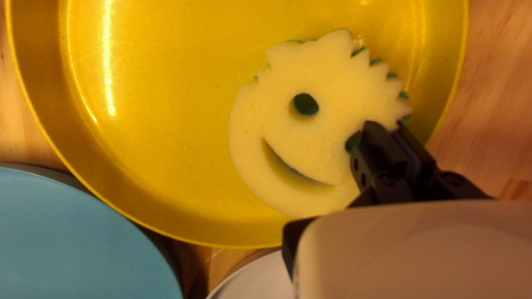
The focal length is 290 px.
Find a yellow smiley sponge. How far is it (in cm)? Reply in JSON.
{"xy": [320, 91], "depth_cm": 15.0}
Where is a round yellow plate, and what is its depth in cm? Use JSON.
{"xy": [135, 66], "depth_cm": 18.6}
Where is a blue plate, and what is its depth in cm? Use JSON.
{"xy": [78, 254], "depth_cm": 24.3}
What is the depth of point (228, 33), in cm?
17.8
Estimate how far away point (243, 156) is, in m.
0.169
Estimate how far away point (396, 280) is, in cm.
6.1
